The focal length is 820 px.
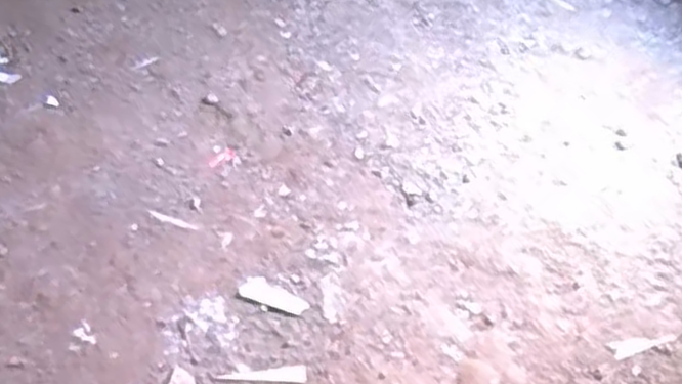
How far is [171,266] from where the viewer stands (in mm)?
1398

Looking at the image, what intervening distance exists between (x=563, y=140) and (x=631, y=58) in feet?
0.786

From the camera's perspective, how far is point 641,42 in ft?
5.603

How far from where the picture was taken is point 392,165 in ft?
5.038

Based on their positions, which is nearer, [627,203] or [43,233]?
[43,233]

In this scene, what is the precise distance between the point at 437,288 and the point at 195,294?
412mm

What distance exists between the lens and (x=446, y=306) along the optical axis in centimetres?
143.8

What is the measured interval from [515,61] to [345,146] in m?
0.406

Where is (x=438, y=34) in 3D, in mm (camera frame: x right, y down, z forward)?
(196, -320, 1672)

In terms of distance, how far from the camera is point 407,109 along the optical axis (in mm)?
1596

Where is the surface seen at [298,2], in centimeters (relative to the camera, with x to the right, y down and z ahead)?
(-8.7, -39.1, 167.1)

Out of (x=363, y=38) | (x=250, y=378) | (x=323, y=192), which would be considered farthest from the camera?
(x=363, y=38)

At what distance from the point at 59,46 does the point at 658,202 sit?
114.5 centimetres

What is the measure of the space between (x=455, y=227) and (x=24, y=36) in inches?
34.46

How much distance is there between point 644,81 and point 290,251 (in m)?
0.791

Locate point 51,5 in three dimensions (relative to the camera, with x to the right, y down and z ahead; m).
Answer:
(-0.568, -0.365, 1.538)

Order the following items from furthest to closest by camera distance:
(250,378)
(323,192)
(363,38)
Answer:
(363,38), (323,192), (250,378)

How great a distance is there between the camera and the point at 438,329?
1.424 metres

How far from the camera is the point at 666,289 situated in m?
1.499

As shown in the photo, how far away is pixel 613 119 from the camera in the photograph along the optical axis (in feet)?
5.399

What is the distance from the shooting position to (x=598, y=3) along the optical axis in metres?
1.733

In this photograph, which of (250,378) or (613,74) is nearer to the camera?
(250,378)

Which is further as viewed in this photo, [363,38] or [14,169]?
[363,38]
